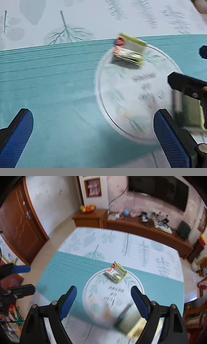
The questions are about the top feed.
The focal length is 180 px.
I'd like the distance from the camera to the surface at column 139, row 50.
335 mm.
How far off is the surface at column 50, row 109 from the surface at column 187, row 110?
235 mm.
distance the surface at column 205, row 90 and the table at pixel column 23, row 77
255 mm.
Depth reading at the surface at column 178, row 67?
368 mm.
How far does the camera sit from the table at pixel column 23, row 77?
266 mm.
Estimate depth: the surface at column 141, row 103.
309 mm.
